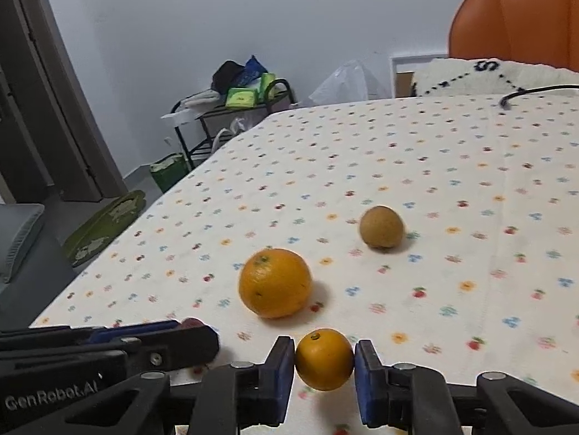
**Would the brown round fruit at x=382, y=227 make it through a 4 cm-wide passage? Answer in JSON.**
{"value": true}

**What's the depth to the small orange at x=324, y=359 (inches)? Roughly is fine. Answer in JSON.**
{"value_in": 5}

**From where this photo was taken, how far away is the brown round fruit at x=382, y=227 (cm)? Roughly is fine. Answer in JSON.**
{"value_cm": 24}

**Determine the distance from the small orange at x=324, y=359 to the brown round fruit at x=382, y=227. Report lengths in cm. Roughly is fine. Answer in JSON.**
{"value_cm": 13}

